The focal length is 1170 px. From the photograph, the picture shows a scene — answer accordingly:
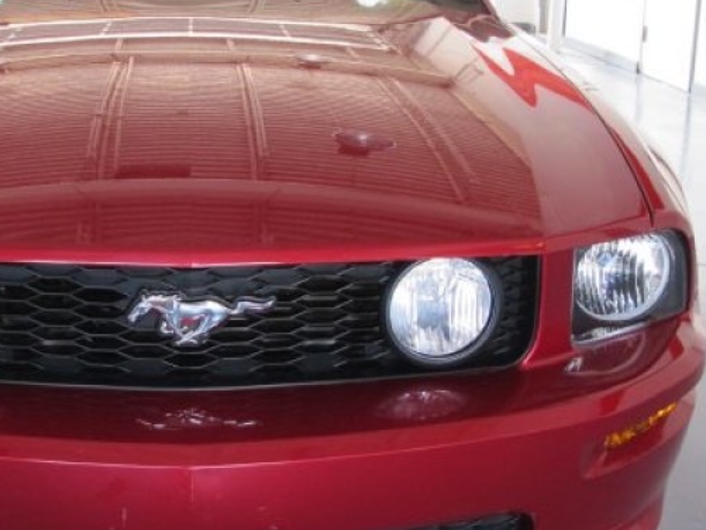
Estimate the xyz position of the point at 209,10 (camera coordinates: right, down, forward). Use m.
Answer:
(-0.27, -0.47, 2.14)

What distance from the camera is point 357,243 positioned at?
4.45 ft

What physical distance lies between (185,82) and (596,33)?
833 centimetres

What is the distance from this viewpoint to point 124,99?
5.26 feet

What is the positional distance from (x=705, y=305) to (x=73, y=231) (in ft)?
8.46

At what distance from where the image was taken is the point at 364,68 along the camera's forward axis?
184 cm

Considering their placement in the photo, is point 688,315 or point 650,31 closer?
point 688,315

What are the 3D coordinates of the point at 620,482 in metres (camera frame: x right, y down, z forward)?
(0.34, 0.28, 1.54)

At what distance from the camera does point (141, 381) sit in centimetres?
140

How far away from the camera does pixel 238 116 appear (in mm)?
1568

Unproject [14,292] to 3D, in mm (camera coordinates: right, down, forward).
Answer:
(-407, 33, 1373)

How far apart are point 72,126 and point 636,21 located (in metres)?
7.75

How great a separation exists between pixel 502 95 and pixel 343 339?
0.54 m

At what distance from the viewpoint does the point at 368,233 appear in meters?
1.37

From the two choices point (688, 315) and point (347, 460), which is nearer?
point (347, 460)

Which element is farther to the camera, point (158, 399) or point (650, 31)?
point (650, 31)

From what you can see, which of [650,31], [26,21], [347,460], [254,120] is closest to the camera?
[347,460]

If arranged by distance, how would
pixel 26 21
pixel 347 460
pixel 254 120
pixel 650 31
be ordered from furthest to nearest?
pixel 650 31 > pixel 26 21 > pixel 254 120 > pixel 347 460

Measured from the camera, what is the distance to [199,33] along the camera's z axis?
195 cm

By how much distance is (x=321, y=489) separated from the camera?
1318 mm

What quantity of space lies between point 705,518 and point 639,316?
0.79m

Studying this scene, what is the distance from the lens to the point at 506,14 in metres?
11.3

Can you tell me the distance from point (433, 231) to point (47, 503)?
1.78ft
